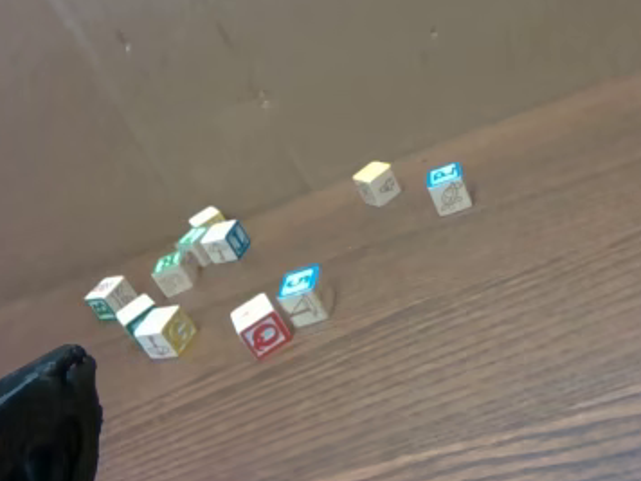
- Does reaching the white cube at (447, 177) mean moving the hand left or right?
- right
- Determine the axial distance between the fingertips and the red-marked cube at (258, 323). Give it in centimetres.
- 26.0 centimetres
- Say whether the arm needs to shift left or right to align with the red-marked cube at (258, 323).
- left
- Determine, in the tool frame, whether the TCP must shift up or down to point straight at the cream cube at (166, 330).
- down
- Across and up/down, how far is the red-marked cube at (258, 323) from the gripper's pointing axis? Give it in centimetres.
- left 10.5 centimetres, down 20.4 centimetres
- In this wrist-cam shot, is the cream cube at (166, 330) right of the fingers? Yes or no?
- no
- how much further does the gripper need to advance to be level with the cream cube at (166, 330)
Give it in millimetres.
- 295 millimetres
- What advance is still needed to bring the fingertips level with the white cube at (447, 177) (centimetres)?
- 36.6 centimetres
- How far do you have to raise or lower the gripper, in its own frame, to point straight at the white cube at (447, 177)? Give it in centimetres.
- down 13.8 centimetres
